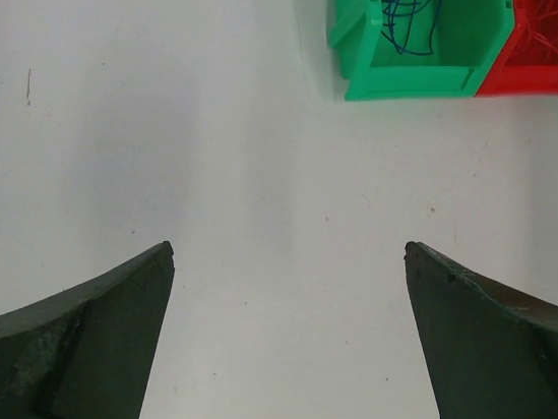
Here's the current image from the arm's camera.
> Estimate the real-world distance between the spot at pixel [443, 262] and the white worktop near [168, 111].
0.247 m
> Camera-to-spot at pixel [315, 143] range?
0.333 m
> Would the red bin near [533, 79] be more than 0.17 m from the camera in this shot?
Yep
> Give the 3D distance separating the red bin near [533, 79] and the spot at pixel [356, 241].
0.212 m
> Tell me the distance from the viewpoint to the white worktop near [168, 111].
0.304 m
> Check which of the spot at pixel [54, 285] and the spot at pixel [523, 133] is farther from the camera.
The spot at pixel [523, 133]
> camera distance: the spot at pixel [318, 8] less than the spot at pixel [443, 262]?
Nope
